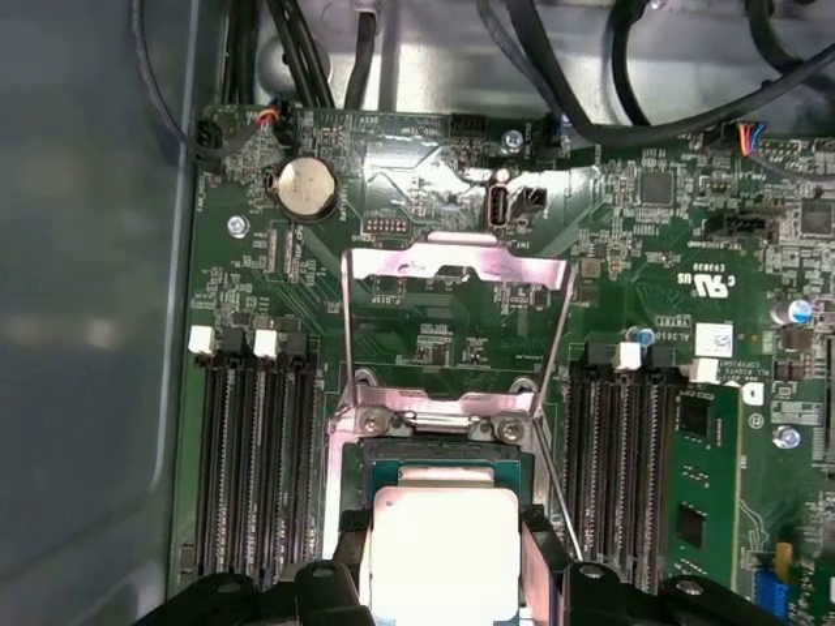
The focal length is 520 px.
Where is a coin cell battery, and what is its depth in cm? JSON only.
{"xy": [304, 188], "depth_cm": 17.5}
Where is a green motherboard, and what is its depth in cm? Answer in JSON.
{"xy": [431, 341], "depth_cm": 18.0}
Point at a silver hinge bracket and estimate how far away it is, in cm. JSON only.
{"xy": [445, 415], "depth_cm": 17.1}
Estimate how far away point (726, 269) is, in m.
0.18
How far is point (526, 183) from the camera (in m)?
0.18
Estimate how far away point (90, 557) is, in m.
0.14
